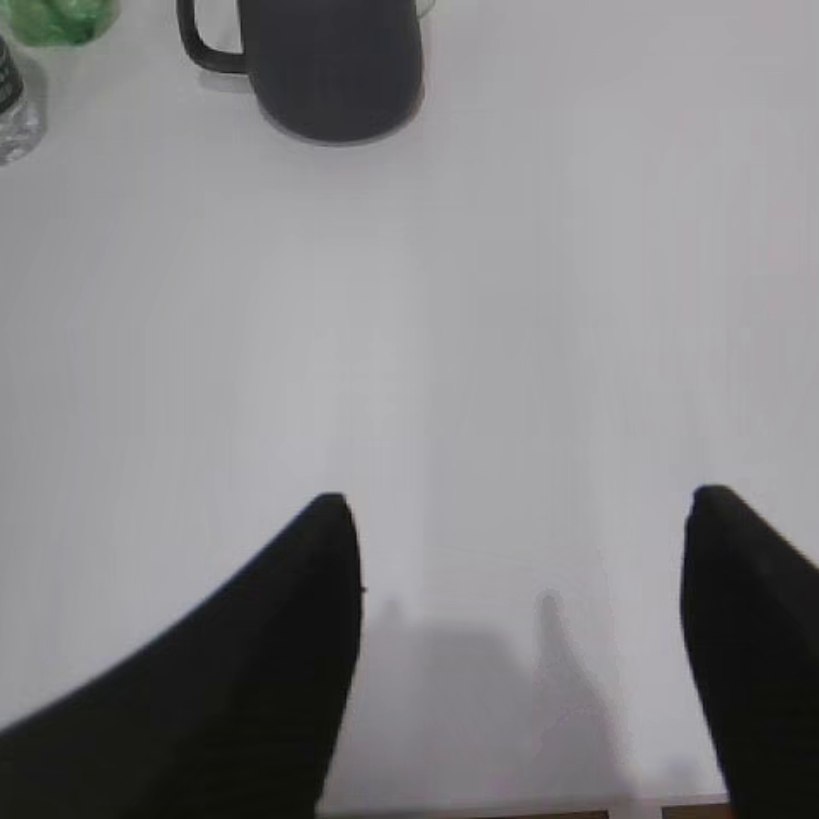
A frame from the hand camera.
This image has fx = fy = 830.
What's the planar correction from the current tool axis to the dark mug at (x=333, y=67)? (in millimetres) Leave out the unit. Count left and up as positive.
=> (83, 43)
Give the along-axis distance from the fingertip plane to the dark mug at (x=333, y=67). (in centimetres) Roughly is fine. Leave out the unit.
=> 31
